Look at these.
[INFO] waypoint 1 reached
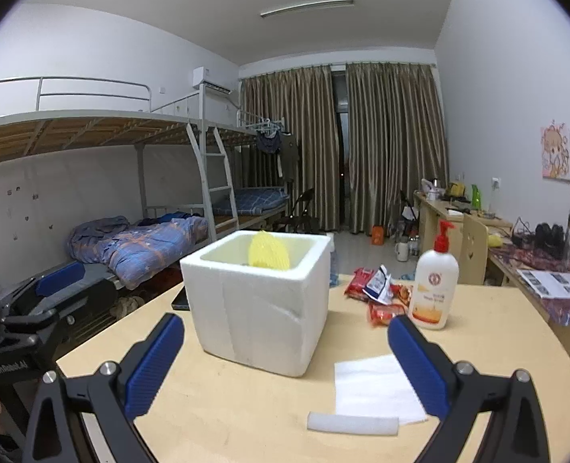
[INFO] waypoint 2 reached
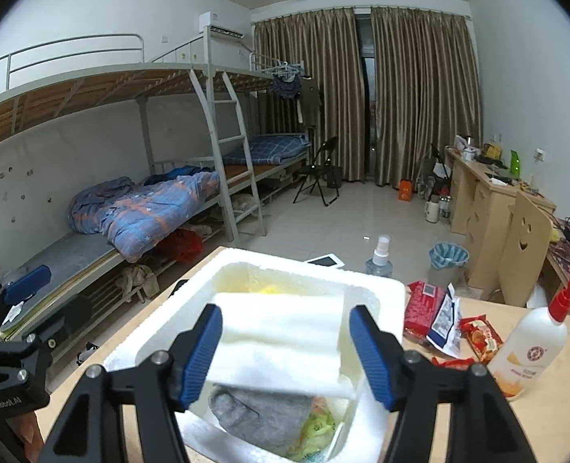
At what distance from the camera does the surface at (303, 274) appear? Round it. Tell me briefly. Approximately 0.2 meters.
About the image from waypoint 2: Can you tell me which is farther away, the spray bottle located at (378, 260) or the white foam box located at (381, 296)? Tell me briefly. The spray bottle is the more distant one.
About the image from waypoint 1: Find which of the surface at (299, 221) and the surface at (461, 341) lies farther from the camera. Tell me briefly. It would be the surface at (299, 221).
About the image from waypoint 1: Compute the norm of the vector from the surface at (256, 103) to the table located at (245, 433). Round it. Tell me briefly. My estimate is 4.4 meters.
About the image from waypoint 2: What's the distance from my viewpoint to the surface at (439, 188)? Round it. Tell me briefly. It's roughly 2.4 meters from the lens.
